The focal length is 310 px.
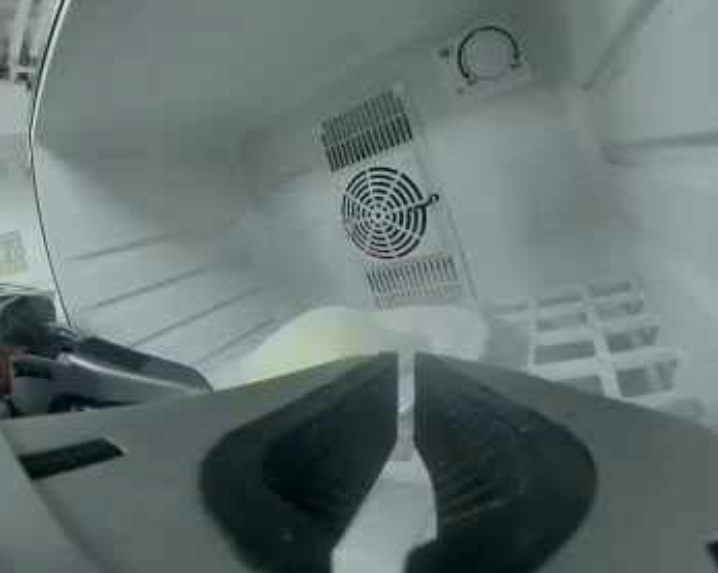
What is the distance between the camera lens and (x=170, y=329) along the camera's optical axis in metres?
0.276

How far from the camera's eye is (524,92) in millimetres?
167

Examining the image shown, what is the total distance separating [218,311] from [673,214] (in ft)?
1.153

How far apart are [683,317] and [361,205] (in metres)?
0.231

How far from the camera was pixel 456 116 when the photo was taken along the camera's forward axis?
0.655ft

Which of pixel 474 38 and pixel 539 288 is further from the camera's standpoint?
pixel 539 288

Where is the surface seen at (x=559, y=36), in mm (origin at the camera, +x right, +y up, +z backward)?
(122, 147, -125)

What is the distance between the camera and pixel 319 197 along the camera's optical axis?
0.294 meters

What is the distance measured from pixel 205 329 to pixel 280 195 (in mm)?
154

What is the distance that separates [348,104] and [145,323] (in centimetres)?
26.0

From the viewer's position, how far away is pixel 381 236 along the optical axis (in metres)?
0.262

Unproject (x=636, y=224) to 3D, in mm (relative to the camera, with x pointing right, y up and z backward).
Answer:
(146, 25, -127)

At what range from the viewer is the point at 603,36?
0.244ft

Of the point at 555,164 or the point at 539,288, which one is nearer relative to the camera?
the point at 555,164

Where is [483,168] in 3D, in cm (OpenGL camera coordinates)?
(9.1, 8.4, -20.6)

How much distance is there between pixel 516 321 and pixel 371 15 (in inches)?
8.90

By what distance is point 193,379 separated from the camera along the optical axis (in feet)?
0.569

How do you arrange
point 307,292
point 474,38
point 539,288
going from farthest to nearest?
point 307,292 → point 539,288 → point 474,38

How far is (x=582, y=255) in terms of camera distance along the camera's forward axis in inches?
7.58

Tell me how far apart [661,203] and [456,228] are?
0.510ft

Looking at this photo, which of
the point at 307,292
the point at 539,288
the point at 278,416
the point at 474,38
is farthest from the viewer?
the point at 307,292

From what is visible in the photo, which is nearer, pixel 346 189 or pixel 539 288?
pixel 539 288

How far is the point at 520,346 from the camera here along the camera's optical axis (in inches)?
6.21
